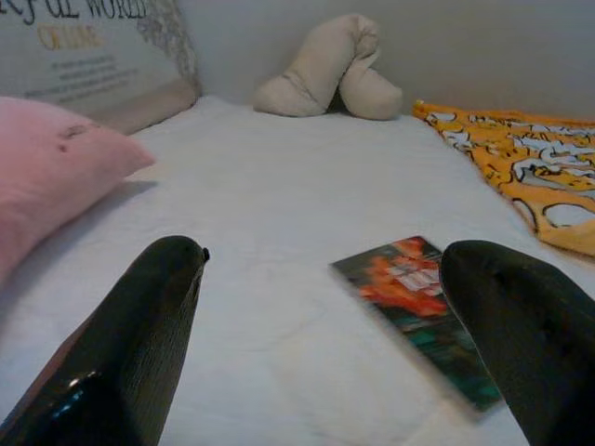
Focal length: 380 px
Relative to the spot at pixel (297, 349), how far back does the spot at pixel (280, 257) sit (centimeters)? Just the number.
12.1

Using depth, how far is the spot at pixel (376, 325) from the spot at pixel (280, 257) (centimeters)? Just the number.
14.4

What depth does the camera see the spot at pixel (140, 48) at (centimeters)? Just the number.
100.2

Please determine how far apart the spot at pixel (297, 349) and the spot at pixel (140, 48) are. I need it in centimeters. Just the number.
97.2

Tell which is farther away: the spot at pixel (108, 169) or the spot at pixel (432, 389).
spot at pixel (108, 169)

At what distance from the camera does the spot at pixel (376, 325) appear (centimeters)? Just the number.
35.9

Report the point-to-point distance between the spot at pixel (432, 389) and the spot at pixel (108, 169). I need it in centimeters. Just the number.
44.4

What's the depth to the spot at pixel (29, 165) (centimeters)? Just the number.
37.8

